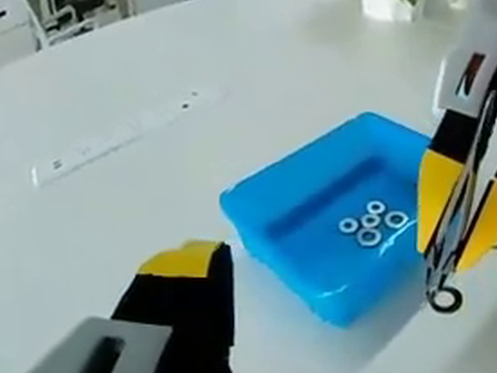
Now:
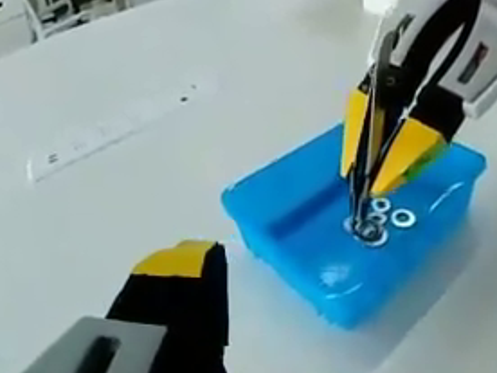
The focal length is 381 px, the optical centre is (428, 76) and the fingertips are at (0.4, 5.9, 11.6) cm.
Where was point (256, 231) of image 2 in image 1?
[254, 232]
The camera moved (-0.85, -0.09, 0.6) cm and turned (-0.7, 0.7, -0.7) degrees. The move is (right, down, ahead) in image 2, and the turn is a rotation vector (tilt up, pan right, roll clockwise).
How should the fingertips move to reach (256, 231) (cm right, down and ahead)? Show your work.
Same point in image 1: (254, 232)
Lens distortion: too large to triangulate
Depth by eye: about 20.5 cm
Right of the camera: about -10.7 cm
Down from the camera: about 9.6 cm
From the fingertips = (right, down, depth) - fingertips = (-10.7, 9.6, 20.5) - (0.4, 5.9, 11.6) = (-11.1, 3.7, 8.9) cm
Would the fingertips close on that exact spot? no
